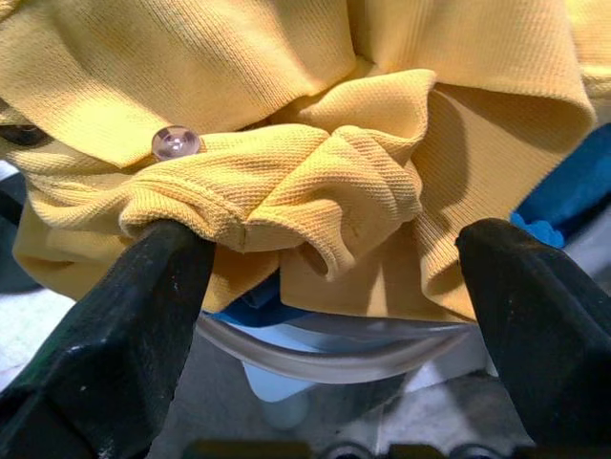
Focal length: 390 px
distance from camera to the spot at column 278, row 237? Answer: 8.6 centimetres
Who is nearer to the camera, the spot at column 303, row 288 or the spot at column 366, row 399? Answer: the spot at column 303, row 288
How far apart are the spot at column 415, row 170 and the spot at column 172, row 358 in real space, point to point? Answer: 8.3 centimetres
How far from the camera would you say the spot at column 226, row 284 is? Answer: 11.0 centimetres
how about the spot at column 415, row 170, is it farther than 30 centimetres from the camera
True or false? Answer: false
